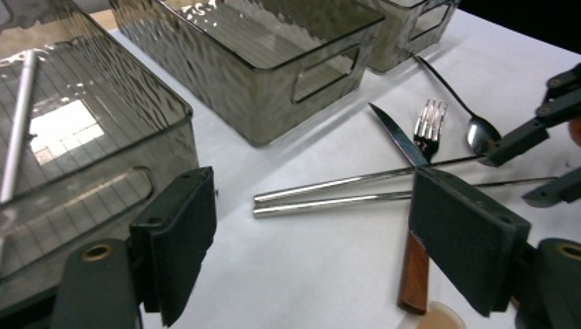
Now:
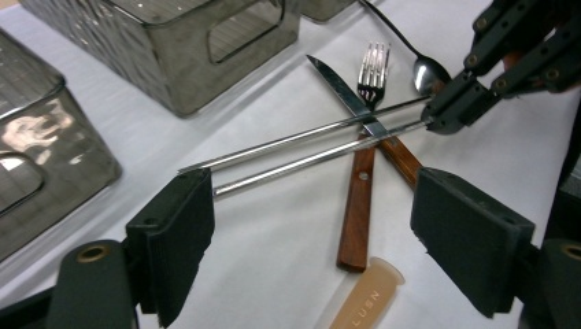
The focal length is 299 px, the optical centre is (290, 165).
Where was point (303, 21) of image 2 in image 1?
[366, 71]
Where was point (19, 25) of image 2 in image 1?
hidden
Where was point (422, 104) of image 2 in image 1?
[475, 162]
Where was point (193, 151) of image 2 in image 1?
[265, 179]
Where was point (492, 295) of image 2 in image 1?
on the gripper
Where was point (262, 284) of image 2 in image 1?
[327, 313]
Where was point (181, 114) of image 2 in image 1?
[255, 143]
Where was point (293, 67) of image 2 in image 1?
[355, 112]
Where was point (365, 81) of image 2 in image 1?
[420, 133]
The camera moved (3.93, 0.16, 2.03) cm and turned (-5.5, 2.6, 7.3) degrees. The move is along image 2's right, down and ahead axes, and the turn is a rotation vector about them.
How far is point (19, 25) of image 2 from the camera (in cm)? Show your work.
Same point in image 1: hidden, so can't triangulate
Depth by eye ~ 28.6 cm
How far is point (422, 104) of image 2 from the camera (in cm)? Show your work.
Same point in image 1: (475, 162)
Lens distortion: small
Without the rotation = (475, 162) rotated by (5.5, -2.6, -7.3) degrees = (455, 111)
Parallax in x = 455 - 422 = 33 px
Pixels from centre = 455 - 290 = 165 px
Depth = (focal length * move right - pixels from centre * move ahead) / parallax = (299 * 3.93 - 165 * 2.03) / 33 = (1175.07 - 334.95) / 33 = 840.12 / 33 = 25.5 cm
